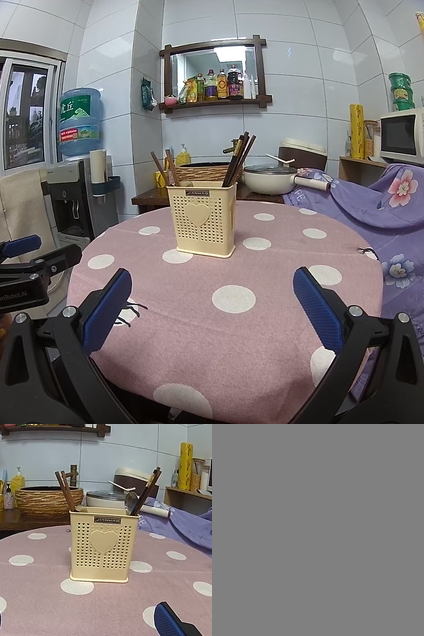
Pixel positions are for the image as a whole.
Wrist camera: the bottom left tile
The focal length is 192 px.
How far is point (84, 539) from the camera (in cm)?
39.5
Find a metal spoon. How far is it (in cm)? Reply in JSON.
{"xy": [130, 500], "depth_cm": 40.0}
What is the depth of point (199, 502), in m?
1.167
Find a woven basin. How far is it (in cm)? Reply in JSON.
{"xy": [47, 500], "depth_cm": 90.2}
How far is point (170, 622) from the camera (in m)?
0.084
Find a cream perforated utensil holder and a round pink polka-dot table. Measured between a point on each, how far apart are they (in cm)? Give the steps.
Cream perforated utensil holder: pixel (103, 546), depth ≈ 39.8 cm
Round pink polka-dot table: pixel (110, 621), depth ≈ 31.3 cm
Offset across the image ≈ 13.1 cm
Depth offset = 39.8 - 31.3 = 8.5 cm
Straight-line distance = √(offset across the image² + depth offset²) = √(13.1² + 8.5²) = 15.6 cm
